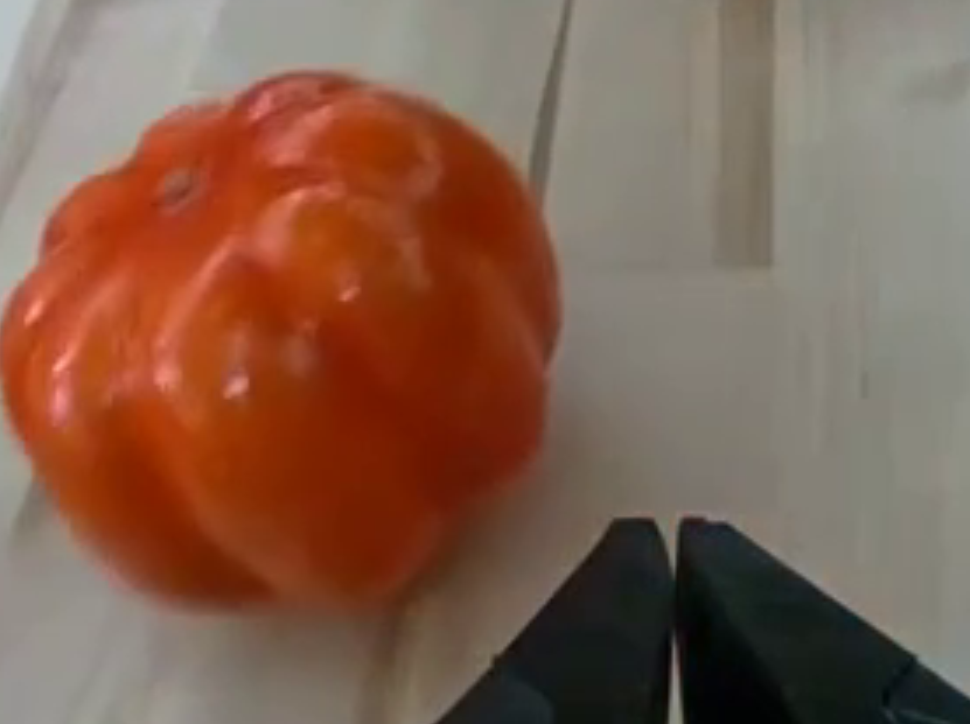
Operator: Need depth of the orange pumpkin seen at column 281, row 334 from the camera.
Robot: Around 13.5 centimeters.
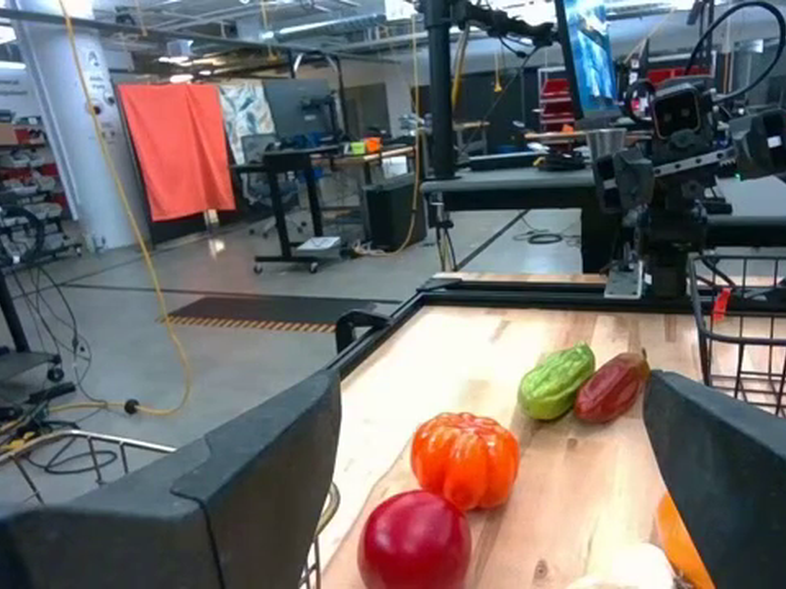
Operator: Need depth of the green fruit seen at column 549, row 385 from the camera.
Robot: Around 48.7 centimeters.
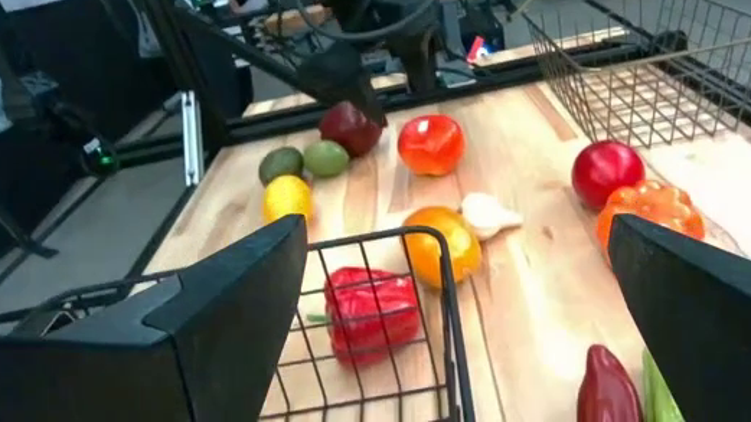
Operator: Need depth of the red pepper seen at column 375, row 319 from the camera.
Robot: Around 33.8 centimeters.
